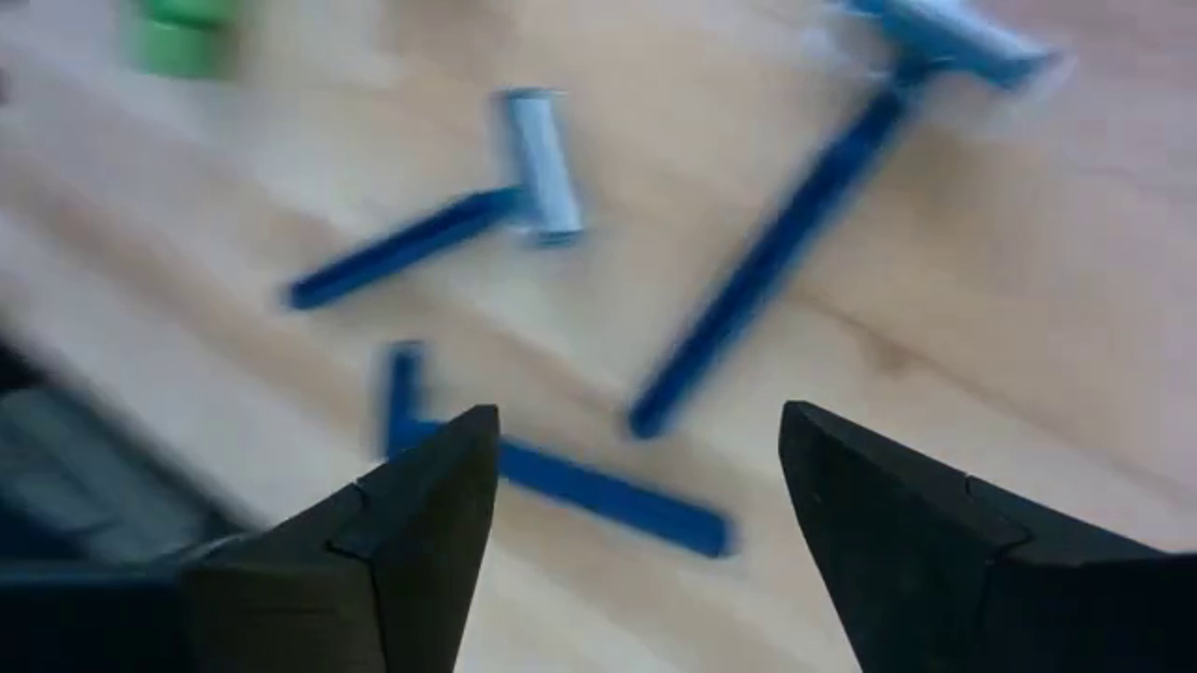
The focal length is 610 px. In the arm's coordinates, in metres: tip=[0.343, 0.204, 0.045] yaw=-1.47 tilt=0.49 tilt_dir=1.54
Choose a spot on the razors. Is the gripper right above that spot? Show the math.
Razors: at (797, 215)
Going straight down, the gripper lands at: (729, 360)
Gap right in the image: about 0.013 m
Gap up in the image: about 0.036 m
Image right, in the arm's axes = (cos(yaw), sin(yaw)) = (cos(-1.47), sin(-1.47)) = (0.101, -0.995)
Image up, in the arm's axes = (-sin(yaw), cos(yaw)) = (0.995, 0.101)
Move = gap right * image right + gap up * image up = 0.013 * (0.101, -0.995) + 0.036 * (0.995, 0.101) = (0.037, -0.009) m
Target = tip + move = (0.343, 0.204) + (0.037, -0.009) = (0.380, 0.195) m
Distance to move = sqrt(0.037^2 + (-0.009)^2) = 0.038 m
Lined up (within 0.02 m)? 0.038 >= 0.02, so no
